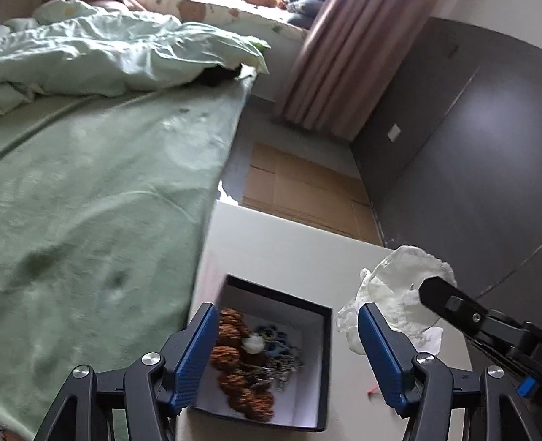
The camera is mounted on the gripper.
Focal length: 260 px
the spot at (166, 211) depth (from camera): 0.30 meters.
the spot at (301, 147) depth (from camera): 1.49 meters.
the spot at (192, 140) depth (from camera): 0.43 meters.
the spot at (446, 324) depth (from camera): 0.33 meters.
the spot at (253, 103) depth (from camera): 1.60 meters.
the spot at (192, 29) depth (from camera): 0.69 meters.
